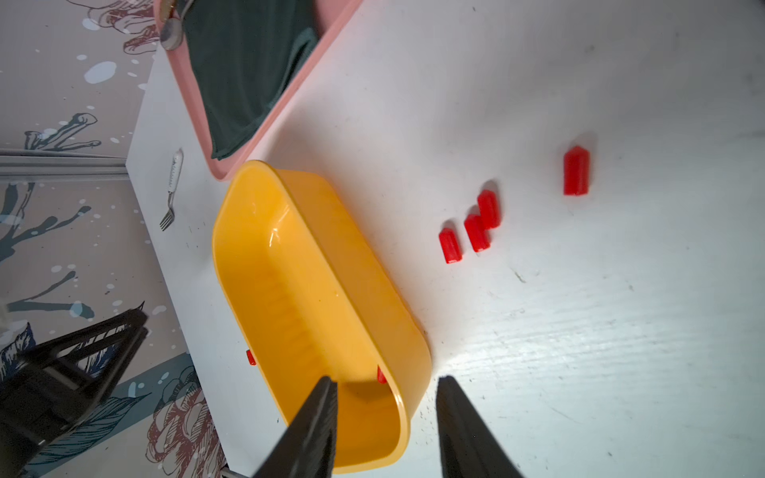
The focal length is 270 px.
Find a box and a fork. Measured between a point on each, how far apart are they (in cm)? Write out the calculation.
Box: pixel (298, 290), depth ≈ 30.9 cm
Fork: pixel (171, 185), depth ≈ 48.6 cm
Offset across the image ≈ 32.0 cm
Depth offset = 48.6 − 30.9 = 17.7 cm
Straight-line distance = √(offset across the image² + depth offset²) = √(32.0² + 17.7²) = 36.6 cm
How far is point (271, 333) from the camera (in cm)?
28.9
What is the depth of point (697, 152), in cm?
12.3
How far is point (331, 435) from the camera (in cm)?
9.1
